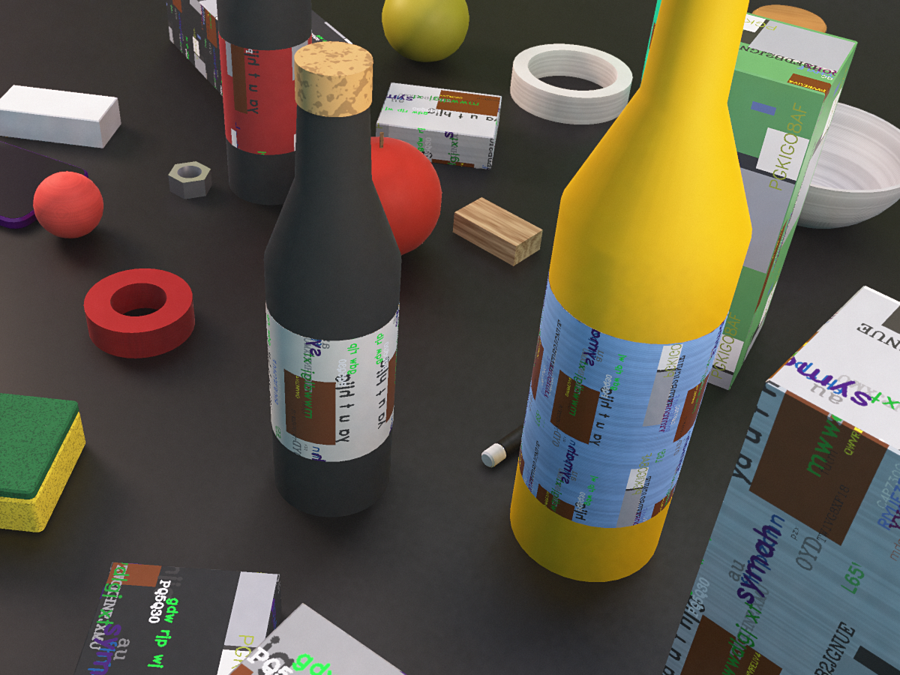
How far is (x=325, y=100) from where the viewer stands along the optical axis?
0.402 metres

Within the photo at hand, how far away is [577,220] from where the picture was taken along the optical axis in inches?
16.05

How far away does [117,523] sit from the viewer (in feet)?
1.699

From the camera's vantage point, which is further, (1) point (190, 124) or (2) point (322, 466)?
(1) point (190, 124)

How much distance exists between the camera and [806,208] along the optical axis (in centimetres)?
72.6

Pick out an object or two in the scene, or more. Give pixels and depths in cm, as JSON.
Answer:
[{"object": "block", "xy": [497, 231], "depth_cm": 71.0}, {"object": "bottle", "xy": [332, 298], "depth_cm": 44.3}]

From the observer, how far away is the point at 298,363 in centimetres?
47.0

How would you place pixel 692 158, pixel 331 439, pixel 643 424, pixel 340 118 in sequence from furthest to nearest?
pixel 331 439 > pixel 643 424 > pixel 340 118 > pixel 692 158

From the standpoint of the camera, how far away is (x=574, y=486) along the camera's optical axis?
47.4 cm

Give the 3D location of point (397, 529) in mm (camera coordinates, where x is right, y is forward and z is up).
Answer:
(-26, 528, -95)

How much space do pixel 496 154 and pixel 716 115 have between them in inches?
17.64

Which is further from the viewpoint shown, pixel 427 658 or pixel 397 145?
pixel 397 145

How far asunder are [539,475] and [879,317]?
19.3cm

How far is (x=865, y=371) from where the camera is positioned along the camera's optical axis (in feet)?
1.027

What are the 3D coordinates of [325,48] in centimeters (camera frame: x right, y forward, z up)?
(-4.8, 41.3, 11.2)

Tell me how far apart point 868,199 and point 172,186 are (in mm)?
476

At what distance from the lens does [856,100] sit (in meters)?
0.940

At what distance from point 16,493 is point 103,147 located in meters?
0.365
